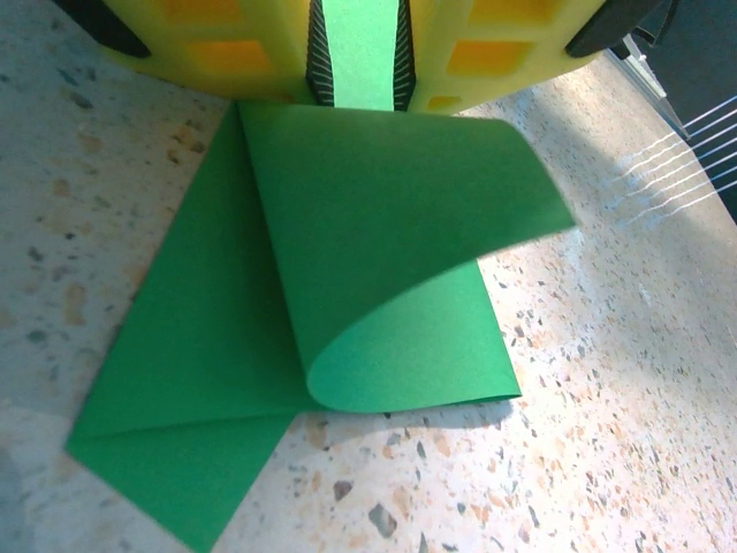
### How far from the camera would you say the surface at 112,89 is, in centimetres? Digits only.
6

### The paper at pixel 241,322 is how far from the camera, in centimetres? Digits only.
6

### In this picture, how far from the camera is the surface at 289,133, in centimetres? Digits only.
7

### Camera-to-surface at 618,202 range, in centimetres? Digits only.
22

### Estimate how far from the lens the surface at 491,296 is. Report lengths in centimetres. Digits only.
10

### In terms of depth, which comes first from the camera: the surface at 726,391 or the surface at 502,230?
surface at 502,230

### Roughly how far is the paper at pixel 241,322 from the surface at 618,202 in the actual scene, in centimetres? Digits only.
22

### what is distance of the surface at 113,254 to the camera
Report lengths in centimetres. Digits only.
5

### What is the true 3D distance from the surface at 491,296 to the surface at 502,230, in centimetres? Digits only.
5

